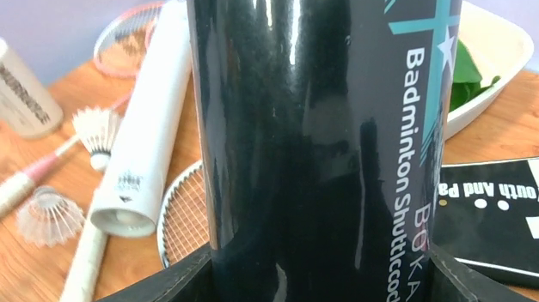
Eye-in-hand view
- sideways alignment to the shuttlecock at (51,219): Left: 12 in.
